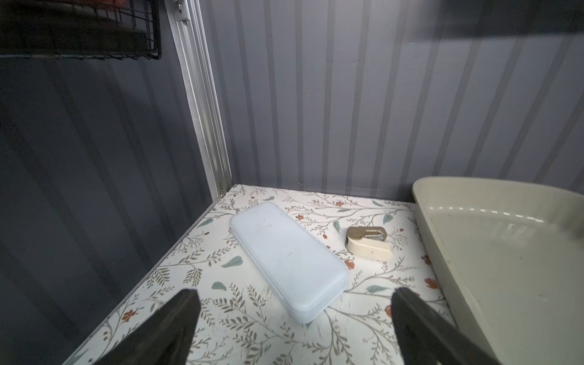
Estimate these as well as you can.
fingertip-to-pale blue slab at pixel x=284, y=255 distance - 19 centimeters
